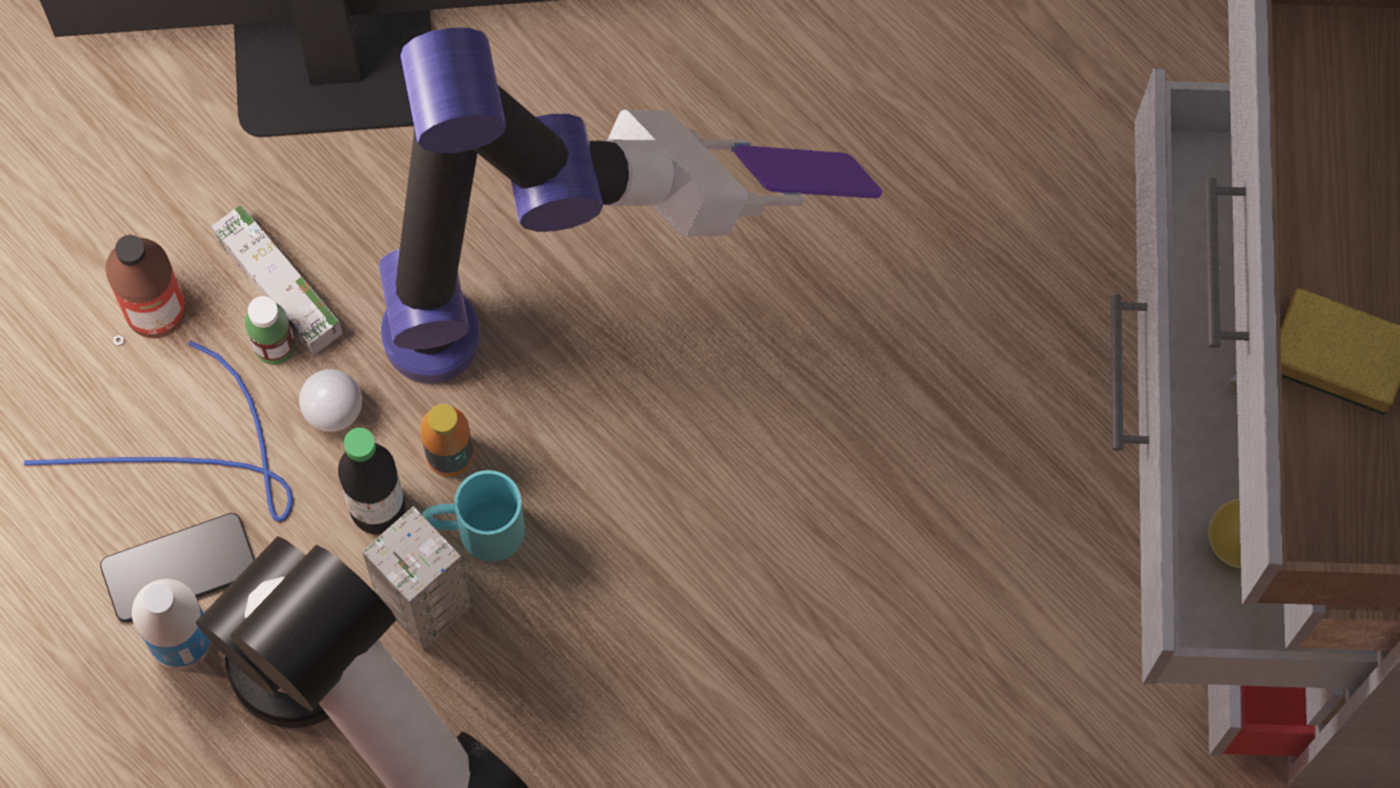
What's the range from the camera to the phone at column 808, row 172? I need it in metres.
about 3.37 meters
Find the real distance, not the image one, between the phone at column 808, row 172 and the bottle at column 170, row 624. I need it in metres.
about 0.79 meters
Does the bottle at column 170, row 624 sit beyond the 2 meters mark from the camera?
yes
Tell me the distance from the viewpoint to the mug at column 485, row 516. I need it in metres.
about 3.54 meters
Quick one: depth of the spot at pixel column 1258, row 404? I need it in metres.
about 2.82 meters
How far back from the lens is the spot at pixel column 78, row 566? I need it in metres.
about 3.52 meters
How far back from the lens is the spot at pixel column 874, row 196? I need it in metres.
about 3.40 meters
